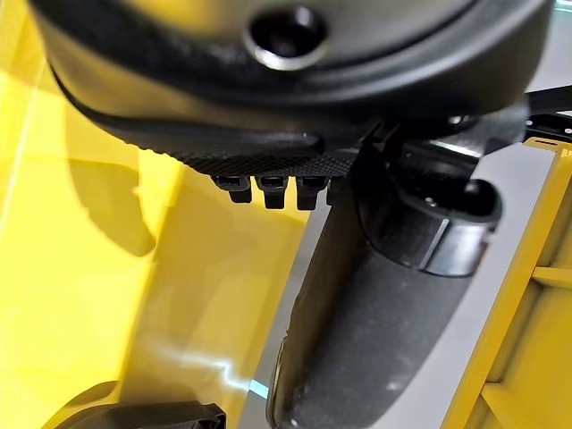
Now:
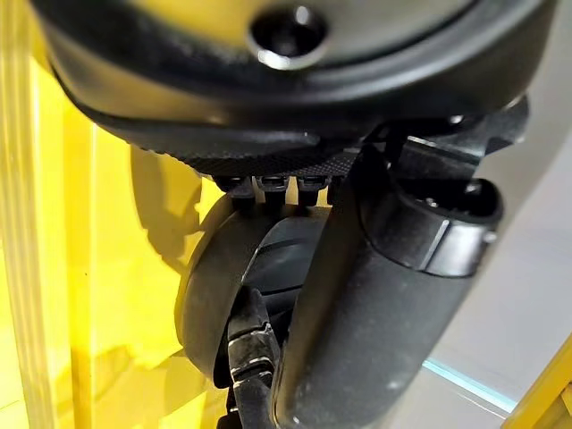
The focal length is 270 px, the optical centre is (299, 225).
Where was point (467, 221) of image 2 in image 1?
on the gripper
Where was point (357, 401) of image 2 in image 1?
moved
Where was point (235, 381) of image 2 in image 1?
out of view
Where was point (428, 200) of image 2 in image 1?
on the gripper
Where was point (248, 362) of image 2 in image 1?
out of view
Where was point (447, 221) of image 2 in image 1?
on the gripper
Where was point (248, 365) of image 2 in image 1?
out of view
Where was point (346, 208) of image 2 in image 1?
on the gripper
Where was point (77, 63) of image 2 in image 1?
on the gripper
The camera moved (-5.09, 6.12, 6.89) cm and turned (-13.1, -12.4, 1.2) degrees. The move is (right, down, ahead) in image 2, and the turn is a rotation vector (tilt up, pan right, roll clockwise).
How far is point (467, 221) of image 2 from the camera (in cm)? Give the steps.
Match in image 1: it moves with the camera, so can't triangulate
Depth: about 4.7 cm
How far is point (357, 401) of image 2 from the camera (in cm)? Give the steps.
Match in image 1: it moved, so can't triangulate
Depth: about 6.5 cm
